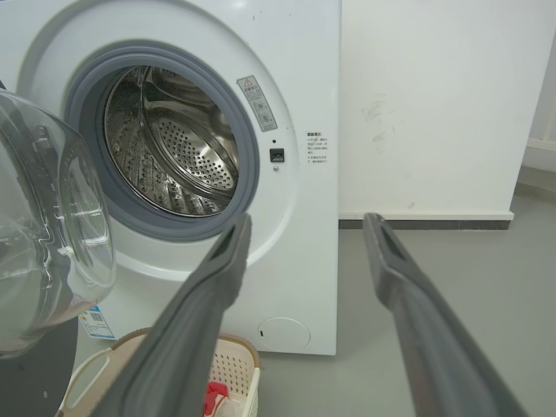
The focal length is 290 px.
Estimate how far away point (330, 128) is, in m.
0.413
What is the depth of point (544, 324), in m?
0.702
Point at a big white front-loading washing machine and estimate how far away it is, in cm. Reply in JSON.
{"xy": [207, 74], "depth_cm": 41.3}
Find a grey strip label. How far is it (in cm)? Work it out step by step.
Position in the image: (248, 84)
Edge pixels: (245, 78), (271, 130)
Size in pixels = sqrt((271 - 245)^2 + (130 - 78)^2) = 58 px
Physical size: about 8.2 cm
Distance from the camera = focal length * physical size / size in pixels = 290 * 8.2 / 58 = 41.0 cm
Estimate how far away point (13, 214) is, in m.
0.249
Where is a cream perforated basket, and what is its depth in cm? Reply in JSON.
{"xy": [236, 365], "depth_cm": 56.2}
